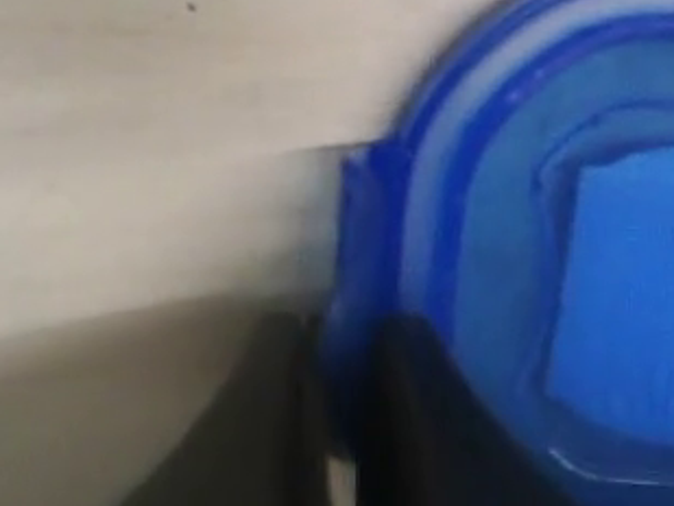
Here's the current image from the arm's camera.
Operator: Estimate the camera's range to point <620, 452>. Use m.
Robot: About 0.135 meters.
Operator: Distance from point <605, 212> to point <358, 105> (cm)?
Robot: Around 3.2 centimeters.
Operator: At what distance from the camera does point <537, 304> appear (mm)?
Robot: Roughly 129 millimeters.
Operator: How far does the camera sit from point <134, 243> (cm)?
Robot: The camera is 12.0 centimeters from point <134, 243>.
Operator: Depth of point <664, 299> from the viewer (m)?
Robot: About 0.130 meters from the camera.
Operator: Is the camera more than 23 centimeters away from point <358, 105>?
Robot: no
